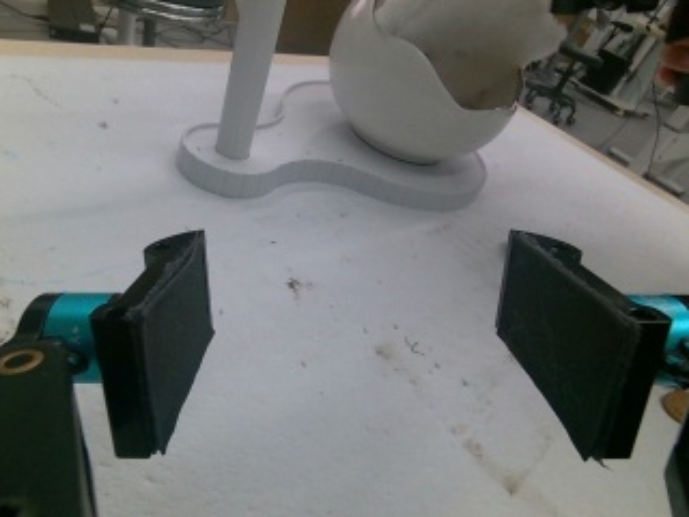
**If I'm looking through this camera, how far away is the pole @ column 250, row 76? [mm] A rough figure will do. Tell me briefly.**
Somewhere near 235 millimeters.

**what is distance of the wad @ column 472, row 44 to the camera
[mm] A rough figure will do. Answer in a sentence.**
I'd estimate 281 millimeters.

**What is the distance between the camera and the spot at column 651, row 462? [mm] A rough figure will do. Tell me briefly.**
About 215 millimeters from the camera.

